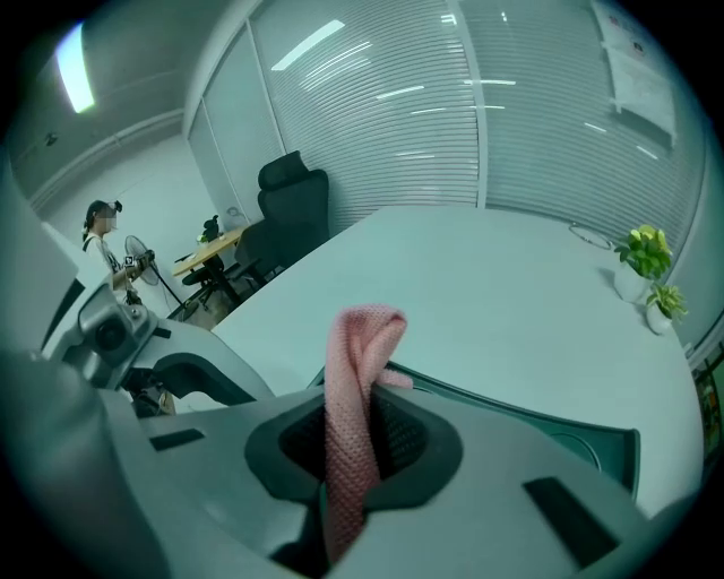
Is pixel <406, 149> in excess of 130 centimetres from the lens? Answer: No
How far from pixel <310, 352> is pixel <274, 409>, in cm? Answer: 16.0 centimetres
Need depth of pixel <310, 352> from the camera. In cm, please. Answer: 21.4 centimetres
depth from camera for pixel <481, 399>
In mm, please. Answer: 80 millimetres
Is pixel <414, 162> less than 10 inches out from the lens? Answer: No
